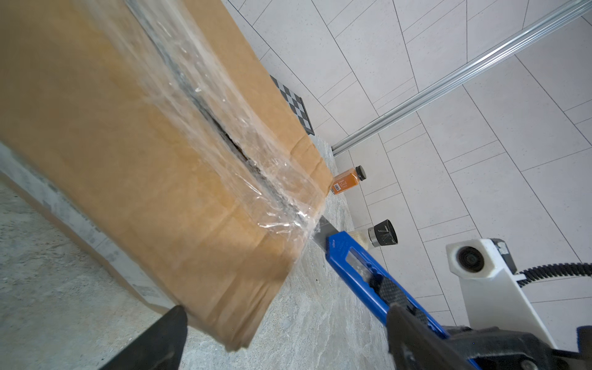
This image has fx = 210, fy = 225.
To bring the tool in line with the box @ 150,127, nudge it left.
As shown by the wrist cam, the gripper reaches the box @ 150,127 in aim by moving up.
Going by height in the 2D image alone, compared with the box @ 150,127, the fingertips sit lower.
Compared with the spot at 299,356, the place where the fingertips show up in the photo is higher.
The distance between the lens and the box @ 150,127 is 3.6 inches.
